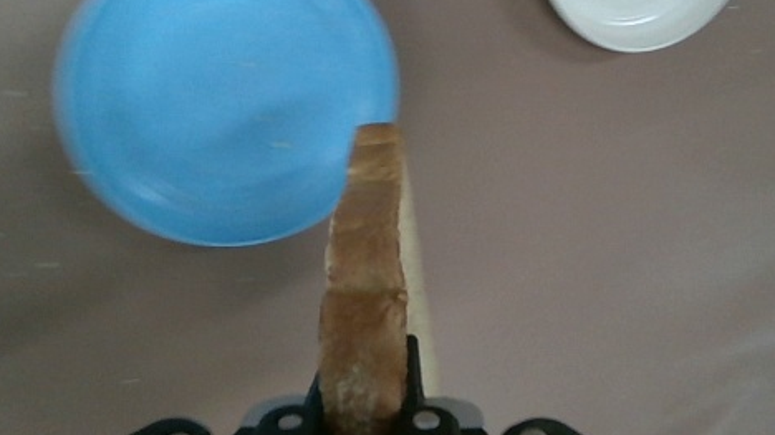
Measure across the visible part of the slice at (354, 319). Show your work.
Actual size: about 1.7 cm
Edges: (319, 319), (405, 320)
Apparent size = sqrt((405 - 319)^2 + (320 - 319)^2) = 86 px
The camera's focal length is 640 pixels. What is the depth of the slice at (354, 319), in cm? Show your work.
Depth = focal length * actual size / apparent size = 640 * 1.7 / 86 = 12.7 cm
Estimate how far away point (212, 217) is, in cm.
42.7
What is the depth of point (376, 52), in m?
0.43
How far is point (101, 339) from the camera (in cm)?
43.8
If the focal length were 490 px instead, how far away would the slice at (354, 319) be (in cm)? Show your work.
Depth = focal length * actual size / apparent size = 490 * 1.7 / 86 = 9.7 cm
